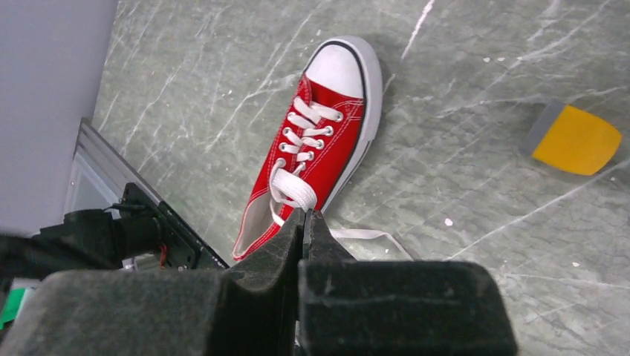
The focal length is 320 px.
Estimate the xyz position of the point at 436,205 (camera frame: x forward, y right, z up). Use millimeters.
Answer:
(301, 108, -27)

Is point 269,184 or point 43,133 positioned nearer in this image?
point 269,184

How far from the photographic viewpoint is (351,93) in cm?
29.2

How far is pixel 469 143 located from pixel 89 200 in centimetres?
68.1

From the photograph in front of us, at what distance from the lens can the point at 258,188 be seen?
0.334 metres

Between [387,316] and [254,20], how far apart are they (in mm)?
427

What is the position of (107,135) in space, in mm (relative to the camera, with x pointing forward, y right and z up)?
(588, -393, 76)

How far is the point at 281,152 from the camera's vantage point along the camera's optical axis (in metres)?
0.326

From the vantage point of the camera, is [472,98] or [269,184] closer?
[472,98]

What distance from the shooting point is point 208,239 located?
466 millimetres

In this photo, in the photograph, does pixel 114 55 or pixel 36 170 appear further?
pixel 36 170

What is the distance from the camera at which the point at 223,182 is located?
0.440 meters

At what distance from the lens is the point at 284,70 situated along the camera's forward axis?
0.377m

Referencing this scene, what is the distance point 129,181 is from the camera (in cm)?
55.4

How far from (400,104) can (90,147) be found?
1.971ft

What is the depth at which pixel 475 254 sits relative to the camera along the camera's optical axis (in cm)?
28.7

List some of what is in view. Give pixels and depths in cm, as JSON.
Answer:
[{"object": "red sneaker", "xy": [319, 142], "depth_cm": 30.9}]

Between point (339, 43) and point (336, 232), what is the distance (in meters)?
0.194
